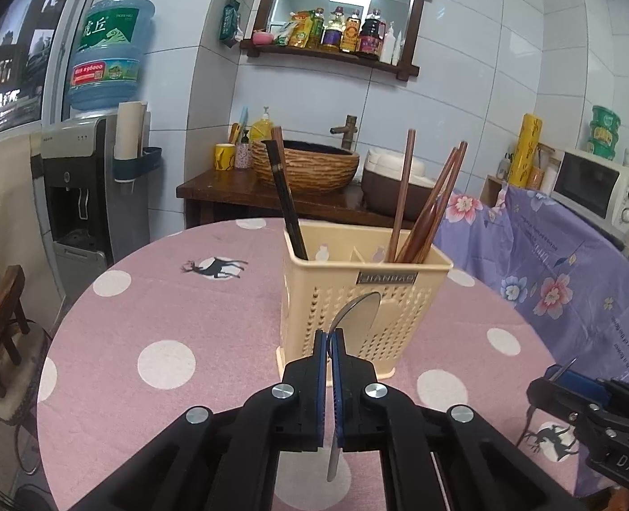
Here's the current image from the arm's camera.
Relative to the camera, the cream perforated utensil holder at pixel (304,291) sits at a depth of 198 millimetres.
Judging by eye, the woven basin at pixel (306,168) is 805 millimetres from the camera.
In this image, the depth of pixel (145,91) is roughly 700 millimetres.
The photo places pixel (303,248) at a depth of 231 millimetres.
The distance from pixel (291,161) to the cream perforated utensil holder at pixel (304,291) is 674 millimetres.
Between pixel (385,205) and pixel (182,236), the one closer to the camera is pixel (182,236).
The distance between the lens and pixel (122,95) is 600 millimetres.
The estimated distance from pixel (118,208) to pixel (145,91) is 424 millimetres.
